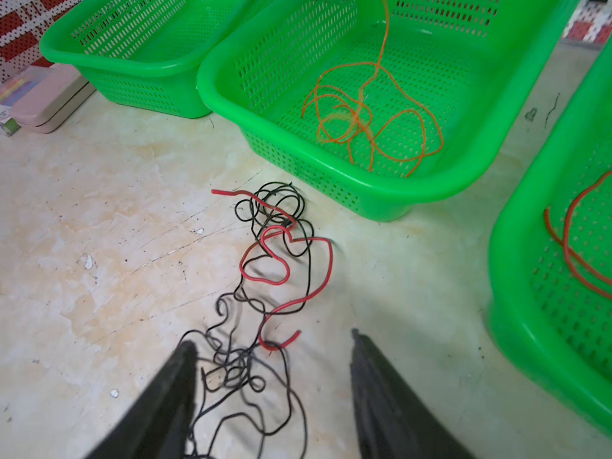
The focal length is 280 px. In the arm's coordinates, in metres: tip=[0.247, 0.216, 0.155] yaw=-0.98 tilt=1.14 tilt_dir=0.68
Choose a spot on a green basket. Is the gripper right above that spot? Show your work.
Green basket: pixel (548, 336)
Spot straight below the gripper: (309, 405)
Error right in the image ≈ 0.117 m
Error up in the image ≈ 0.016 m
Image right, in the arm's axes = (cos(yaw), sin(yaw)) = (cos(-0.98), sin(-0.98)) = (0.557, -0.830)
Image up, in the arm's axes = (-sin(yaw), cos(yaw)) = (0.830, 0.557)
Move = error right · image right + error up · image up = 0.117 · (0.557, -0.830) + 0.016 · (0.830, 0.557) = (0.078, -0.088) m
New position = tip + move = (0.247, 0.216) + (0.078, -0.088) = (0.325, 0.128) m
Length of the move = √(0.078² + (-0.088)²) = 0.118 m
Lined up (within 0.02 m)? 0.118 ≥ 0.02, so no
